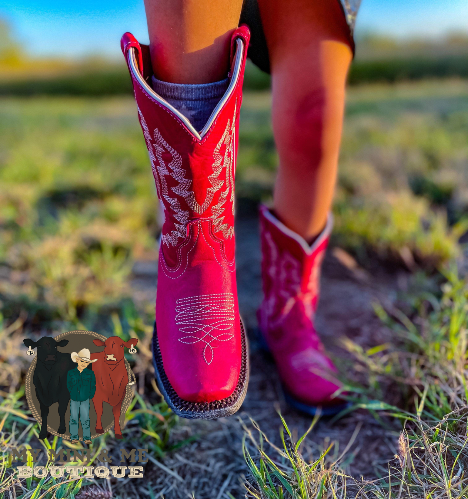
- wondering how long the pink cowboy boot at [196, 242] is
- 11.8 inches
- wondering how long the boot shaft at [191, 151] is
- 7.0 inches
